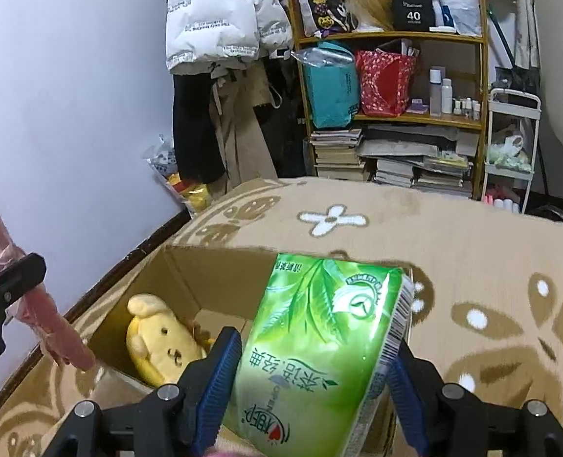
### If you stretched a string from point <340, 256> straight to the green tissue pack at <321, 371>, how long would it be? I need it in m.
Somewhere around 0.326 meters.

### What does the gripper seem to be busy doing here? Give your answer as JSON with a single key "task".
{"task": "holding a green package over an open box on the bed, probably putting it in or taking it out"}

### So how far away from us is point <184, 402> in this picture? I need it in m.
That's 0.070 meters.

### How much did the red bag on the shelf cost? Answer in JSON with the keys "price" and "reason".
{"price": null, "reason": "The photo doesn't show what the bag cost, so I can't tell."}

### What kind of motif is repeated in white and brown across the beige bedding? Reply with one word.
Flowers

